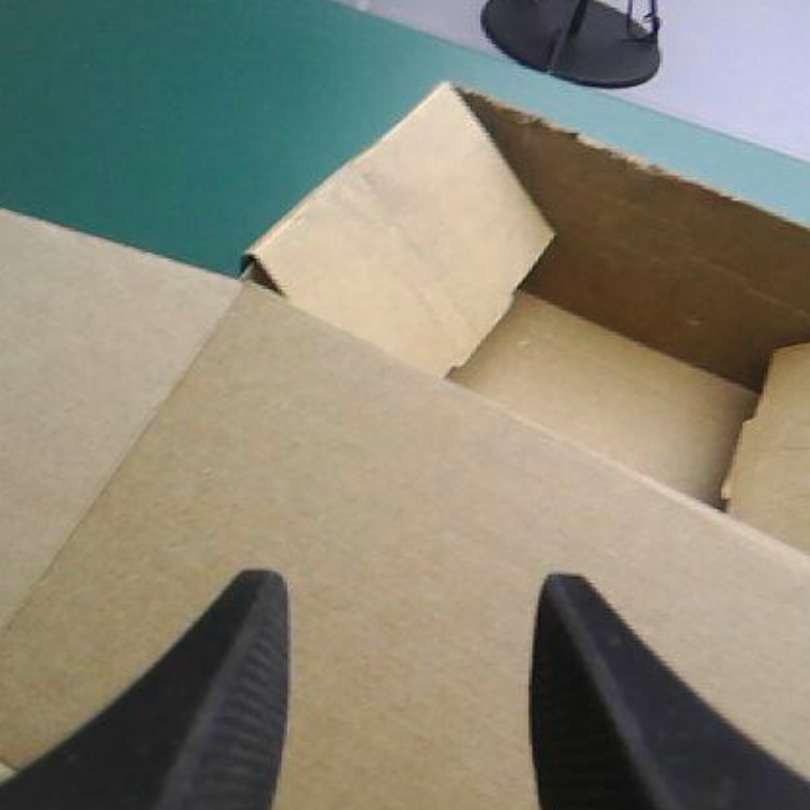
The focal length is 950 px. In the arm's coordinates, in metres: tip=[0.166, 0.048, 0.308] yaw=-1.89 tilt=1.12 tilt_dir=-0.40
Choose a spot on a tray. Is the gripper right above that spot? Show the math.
Tray: at (635, 340)
Where the gripper would land: below the picture
Error right in the picture ≈ 0.166 m
Error up in the picture ≈ 0.319 m
Picture right, in the arm's axes = (cos(yaw), sin(yaw)) = (cos(-1.89), sin(-1.89)) = (-0.314, -0.949)
Picture up, in the arm's axes = (-sin(yaw), cos(yaw)) = (0.949, -0.314)
Move = error right * picture right + error up * picture up = 0.166 * (-0.314, -0.949) + 0.319 * (0.949, -0.314) = (0.251, -0.258) m
Goal = tip + move = (0.166, 0.048) + (0.251, -0.258) = (0.417, -0.210) m
Distance to move = sqrt(0.251^2 + (-0.258)^2) = 0.360 m
Lined up (within 0.02 m)? 0.360 >= 0.02, so no
